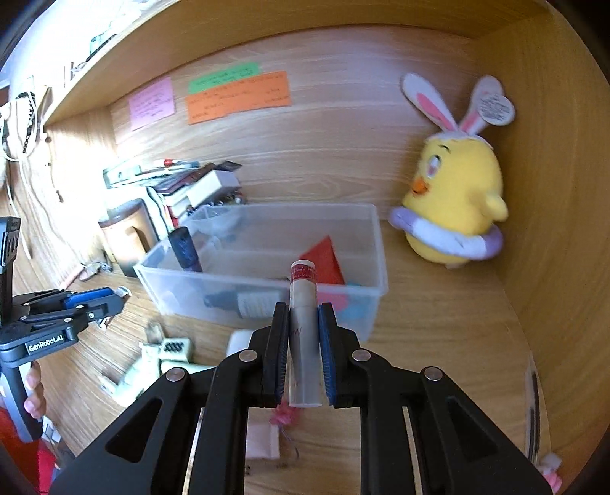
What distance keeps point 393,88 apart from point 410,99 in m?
0.032

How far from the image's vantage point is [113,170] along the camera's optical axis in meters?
0.376

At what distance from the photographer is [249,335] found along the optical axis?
18.5 centimetres

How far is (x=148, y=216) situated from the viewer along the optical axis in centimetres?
33.5

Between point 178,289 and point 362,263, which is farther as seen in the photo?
point 362,263

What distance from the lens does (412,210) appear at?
10.15 inches

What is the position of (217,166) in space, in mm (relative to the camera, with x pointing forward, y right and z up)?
(365, -142, 146)

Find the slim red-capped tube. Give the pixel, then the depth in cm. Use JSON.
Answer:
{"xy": [303, 328], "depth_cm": 11.1}

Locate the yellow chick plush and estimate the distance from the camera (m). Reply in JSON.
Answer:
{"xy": [454, 213], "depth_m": 0.216}

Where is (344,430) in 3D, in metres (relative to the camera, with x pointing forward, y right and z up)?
(0.140, 0.033, -0.135)

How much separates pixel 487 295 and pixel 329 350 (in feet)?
0.874

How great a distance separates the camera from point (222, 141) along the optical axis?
1.271 ft

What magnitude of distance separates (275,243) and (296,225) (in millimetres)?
46

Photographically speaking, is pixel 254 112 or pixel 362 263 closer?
pixel 362 263

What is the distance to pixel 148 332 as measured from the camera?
0.221 metres

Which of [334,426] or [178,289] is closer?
[334,426]

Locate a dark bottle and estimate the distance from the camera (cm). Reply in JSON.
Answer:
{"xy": [244, 303], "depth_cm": 20.8}

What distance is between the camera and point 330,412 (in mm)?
155

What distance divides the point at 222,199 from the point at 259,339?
355mm

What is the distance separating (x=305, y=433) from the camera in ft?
0.463
